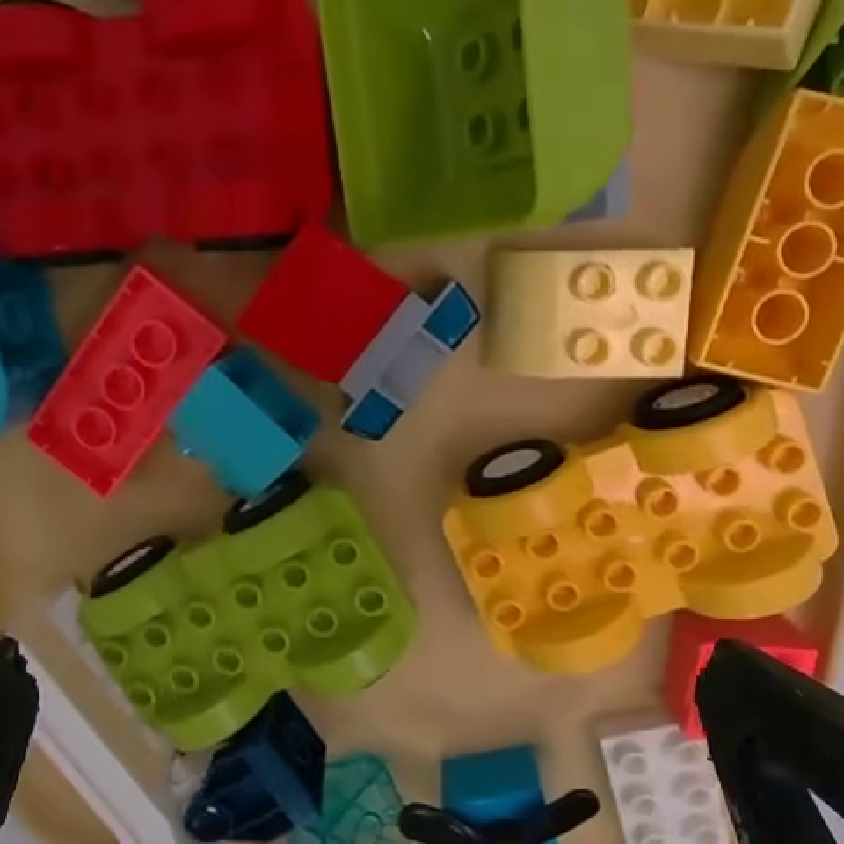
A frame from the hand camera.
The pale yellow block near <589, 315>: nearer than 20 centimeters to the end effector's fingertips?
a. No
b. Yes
b.
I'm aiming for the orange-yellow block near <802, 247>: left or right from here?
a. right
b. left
a.
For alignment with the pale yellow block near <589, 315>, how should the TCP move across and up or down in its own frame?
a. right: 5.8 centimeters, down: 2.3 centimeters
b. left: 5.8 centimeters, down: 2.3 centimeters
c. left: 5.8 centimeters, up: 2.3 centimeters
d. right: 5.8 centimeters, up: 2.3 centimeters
d.
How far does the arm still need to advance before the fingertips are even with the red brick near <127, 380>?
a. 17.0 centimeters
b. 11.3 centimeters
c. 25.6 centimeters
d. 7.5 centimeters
b.
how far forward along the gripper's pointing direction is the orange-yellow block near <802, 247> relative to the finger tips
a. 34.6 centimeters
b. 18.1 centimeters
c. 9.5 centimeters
c.
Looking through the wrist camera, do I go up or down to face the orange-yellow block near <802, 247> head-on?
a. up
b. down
a.
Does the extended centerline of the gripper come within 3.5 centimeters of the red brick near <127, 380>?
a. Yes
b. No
b.
